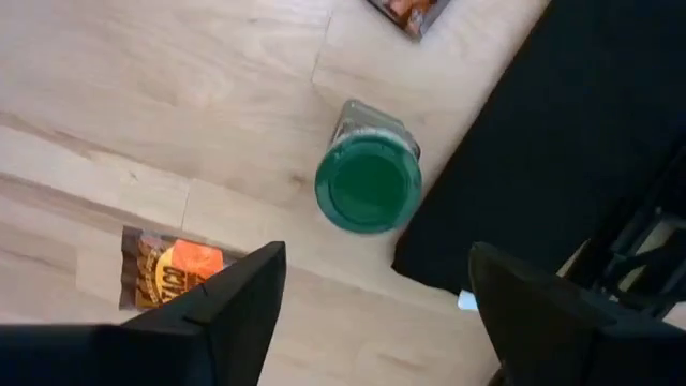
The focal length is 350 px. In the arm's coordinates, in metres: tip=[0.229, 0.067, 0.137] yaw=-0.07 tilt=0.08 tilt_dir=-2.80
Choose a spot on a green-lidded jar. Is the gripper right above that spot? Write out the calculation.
Green-lidded jar: at (368, 181)
Going straight down, the gripper lands at: (377, 203)
Offset right in the picture ~ -0.004 m
Offset up in the picture ~ 0.010 m
Picture right, in the arm's axes = (cos(yaw), sin(yaw)) = (cos(-0.07), sin(-0.07)) = (0.998, -0.070)
Picture up, in the arm's axes = (-sin(yaw), cos(yaw)) = (0.070, 0.998)
Move = offset right * picture right + offset up * picture up = -0.004 * (0.998, -0.070) + 0.010 * (0.070, 0.998) = (-0.003, 0.010) m
Goal = tip + move = (0.229, 0.067) + (-0.003, 0.010) = (0.226, 0.077) m
Distance to move = sqrt((-0.003)**2 + 0.010**2) = 0.010 m
Lined up (within 0.02 m)? 0.010 < 0.02, so yes
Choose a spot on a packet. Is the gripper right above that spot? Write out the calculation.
Packet: at (169, 264)
Going straight down, the gripper lands at: (377, 203)
Offset right in the picture ~ -0.161 m
Offset up in the picture ~ -0.100 m
Picture right, in the arm's axes = (cos(yaw), sin(yaw)) = (cos(-0.07), sin(-0.07)) = (0.998, -0.070)
Picture up, in the arm's axes = (-sin(yaw), cos(yaw)) = (0.070, 0.998)
Move = offset right * picture right + offset up * picture up = -0.161 * (0.998, -0.070) + (-0.100) * (0.070, 0.998) = (-0.168, -0.089) m
Goal = tip + move = (0.229, 0.067) + (-0.168, -0.089) = (0.061, -0.022) m
Distance to move = sqrt((-0.168)**2 + (-0.089)**2) = 0.190 m
Lined up (within 0.02 m)? 0.190 >= 0.02, so no
